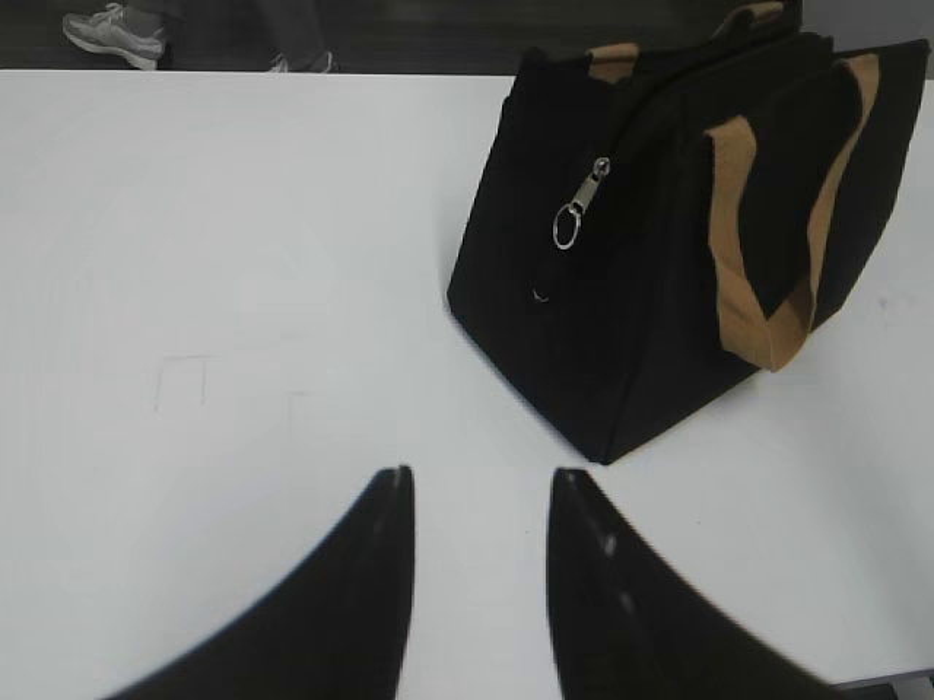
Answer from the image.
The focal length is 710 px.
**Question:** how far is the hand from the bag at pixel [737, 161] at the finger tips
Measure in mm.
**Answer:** Something like 219 mm.

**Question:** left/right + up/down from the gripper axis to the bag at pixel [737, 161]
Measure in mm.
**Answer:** Move 103 mm to the right and 35 mm up.

